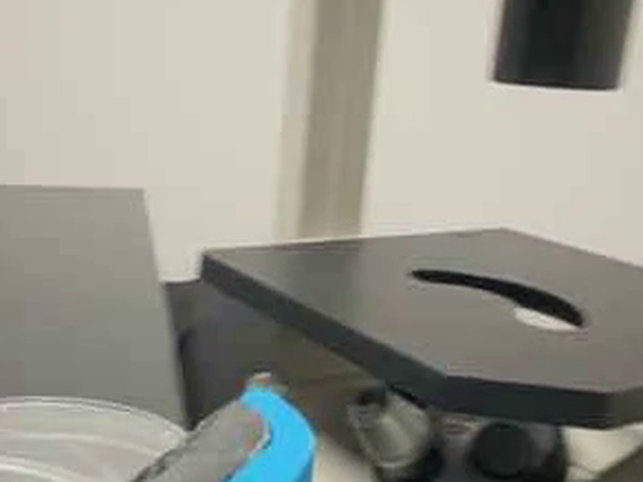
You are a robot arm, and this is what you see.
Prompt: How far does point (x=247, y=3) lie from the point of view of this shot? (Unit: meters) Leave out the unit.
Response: 1.039

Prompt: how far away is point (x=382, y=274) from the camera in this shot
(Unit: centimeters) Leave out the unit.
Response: 38.4

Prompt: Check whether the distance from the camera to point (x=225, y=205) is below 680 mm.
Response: No.

